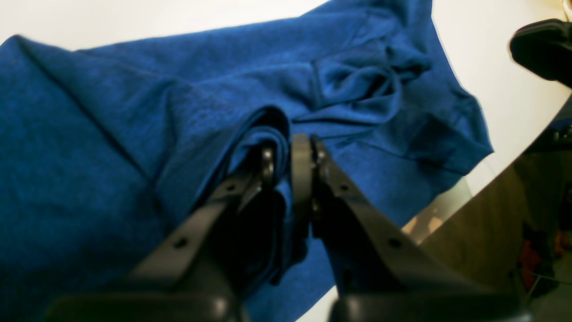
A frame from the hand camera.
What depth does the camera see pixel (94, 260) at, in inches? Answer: 4.8 in
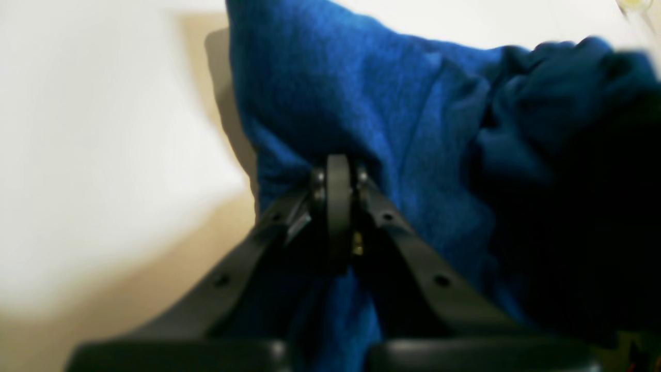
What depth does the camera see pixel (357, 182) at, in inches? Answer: 4.1 in
